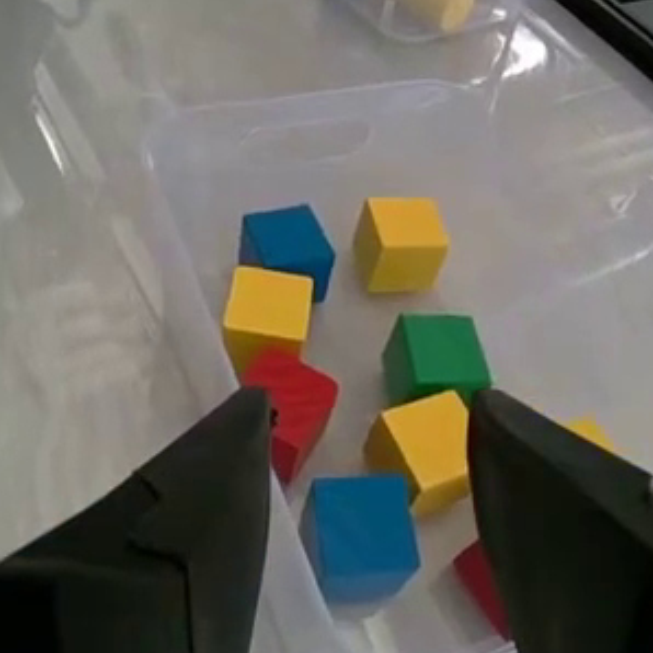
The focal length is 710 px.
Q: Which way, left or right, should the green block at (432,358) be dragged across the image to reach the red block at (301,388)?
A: left
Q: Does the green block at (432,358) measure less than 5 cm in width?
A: yes
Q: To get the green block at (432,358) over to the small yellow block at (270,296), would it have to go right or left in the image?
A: left
